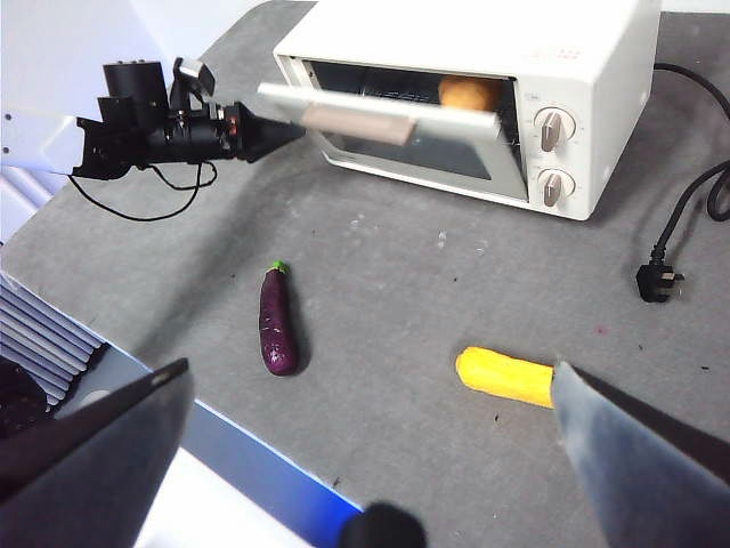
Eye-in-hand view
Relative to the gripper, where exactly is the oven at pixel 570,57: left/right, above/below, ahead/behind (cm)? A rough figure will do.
right by 16 centimetres; up by 8 centimetres; forward by 34 centimetres

